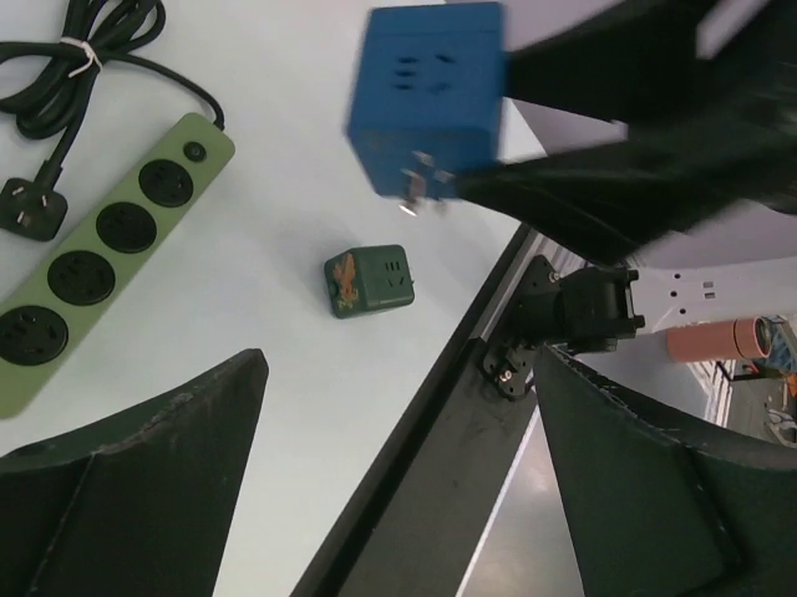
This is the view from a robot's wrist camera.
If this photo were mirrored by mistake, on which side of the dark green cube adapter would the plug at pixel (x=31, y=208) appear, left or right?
right
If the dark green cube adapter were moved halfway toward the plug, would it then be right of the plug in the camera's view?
yes
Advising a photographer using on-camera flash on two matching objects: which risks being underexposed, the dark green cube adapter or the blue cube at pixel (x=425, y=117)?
the dark green cube adapter
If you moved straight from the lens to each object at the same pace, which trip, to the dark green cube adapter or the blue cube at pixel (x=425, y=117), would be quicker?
the blue cube
